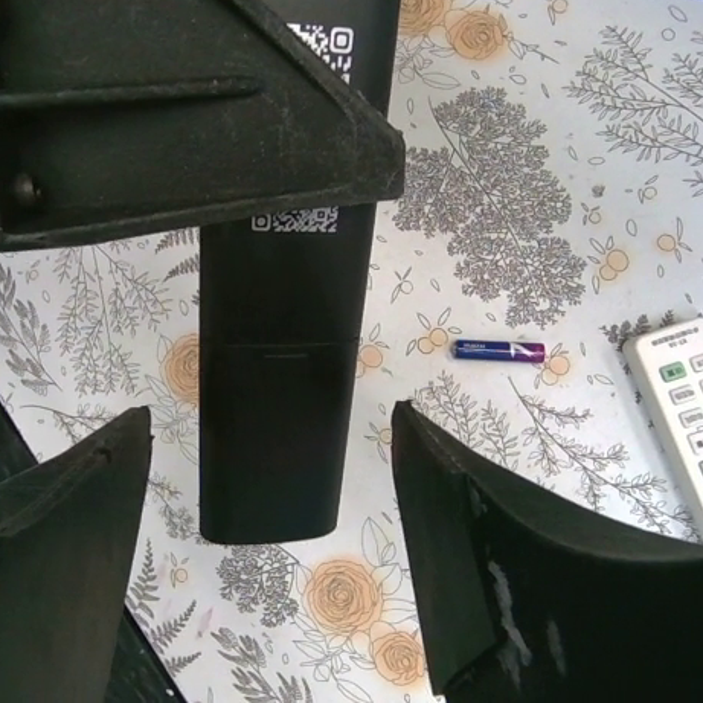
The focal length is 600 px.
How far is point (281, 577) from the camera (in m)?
0.324
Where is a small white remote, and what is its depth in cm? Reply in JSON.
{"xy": [688, 383], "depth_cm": 27.1}
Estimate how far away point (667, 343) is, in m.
0.274
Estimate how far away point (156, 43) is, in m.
0.102
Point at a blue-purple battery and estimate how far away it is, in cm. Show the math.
Pixel: (467, 348)
Endpoints: (453, 348), (544, 353)
Apparent size = √((544 - 453)² + (353 - 348)²) = 91 px
Actual size ≈ 4.4 cm
Distance from the camera = focal length · actual size / apparent size = 600 · 4.4 / 91 = 29.0 cm
